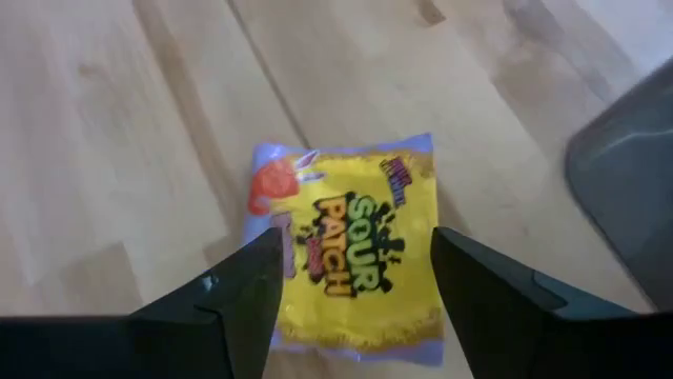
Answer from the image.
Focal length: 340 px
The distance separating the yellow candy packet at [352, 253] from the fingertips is 0.015 m.
